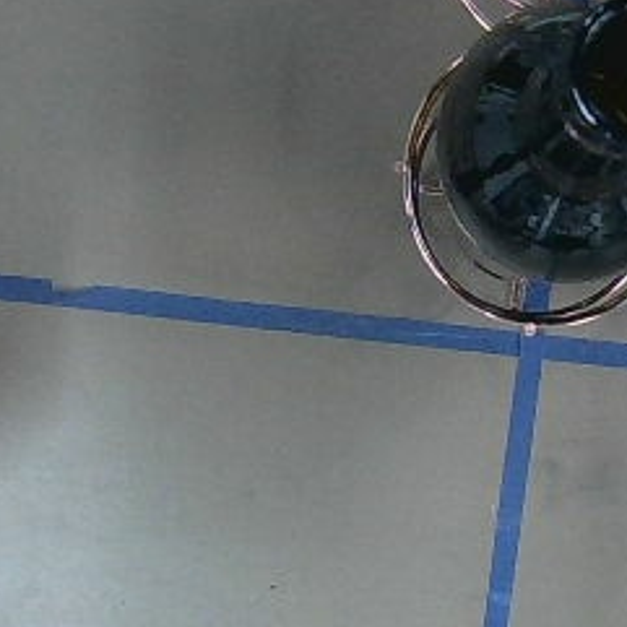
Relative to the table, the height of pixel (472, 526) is 0 centimetres.
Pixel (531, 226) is 17 centimetres above the table.
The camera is 48 centimetres above the table.
